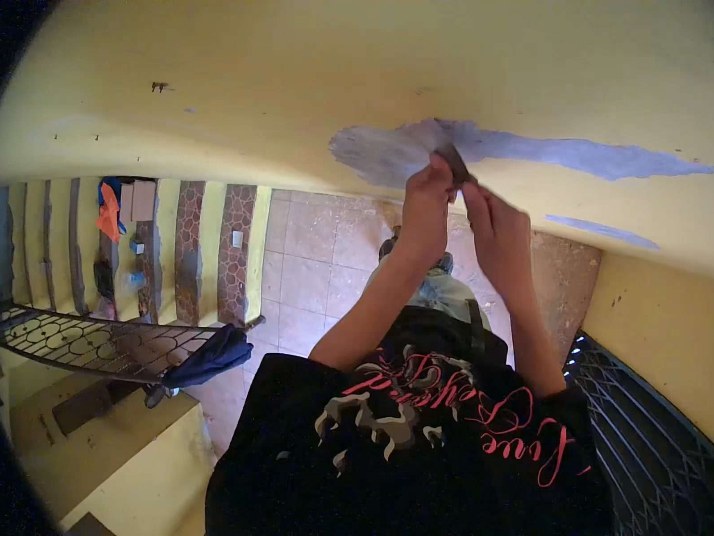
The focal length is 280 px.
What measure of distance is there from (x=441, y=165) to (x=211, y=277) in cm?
208.7

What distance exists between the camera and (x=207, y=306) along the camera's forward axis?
6.455 feet

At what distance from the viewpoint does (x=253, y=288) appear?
6.541ft

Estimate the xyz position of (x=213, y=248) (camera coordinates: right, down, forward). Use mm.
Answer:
(-1088, -138, 1860)

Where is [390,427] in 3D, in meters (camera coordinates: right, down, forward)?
(0.027, 0.148, 0.222)

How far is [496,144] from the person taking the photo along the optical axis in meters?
0.23

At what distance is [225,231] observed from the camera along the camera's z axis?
1887 millimetres

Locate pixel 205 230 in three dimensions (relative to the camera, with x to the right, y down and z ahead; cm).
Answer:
(-108.6, -25.8, 172.7)

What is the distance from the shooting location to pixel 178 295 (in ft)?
6.07

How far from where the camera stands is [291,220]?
198.1cm

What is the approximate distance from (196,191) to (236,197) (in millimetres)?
321

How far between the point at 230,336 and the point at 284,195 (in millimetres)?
1080

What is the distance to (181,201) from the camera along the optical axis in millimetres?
1721

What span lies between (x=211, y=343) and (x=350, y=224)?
123.3 centimetres

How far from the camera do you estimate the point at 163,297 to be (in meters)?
1.76

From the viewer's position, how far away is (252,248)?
1.94 metres
